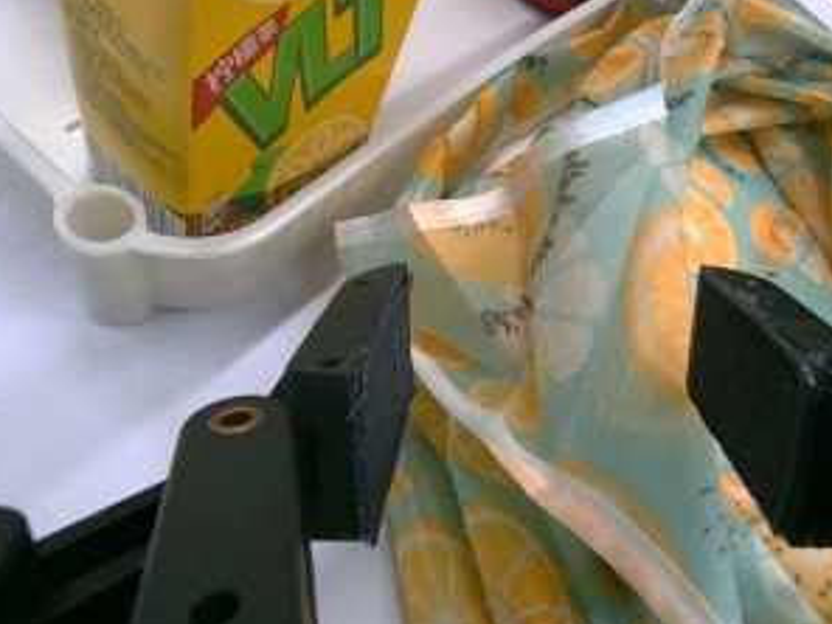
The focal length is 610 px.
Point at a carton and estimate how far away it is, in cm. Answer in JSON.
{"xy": [231, 57], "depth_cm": 11.5}
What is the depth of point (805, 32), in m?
0.26
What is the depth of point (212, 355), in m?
0.16
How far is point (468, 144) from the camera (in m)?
0.19
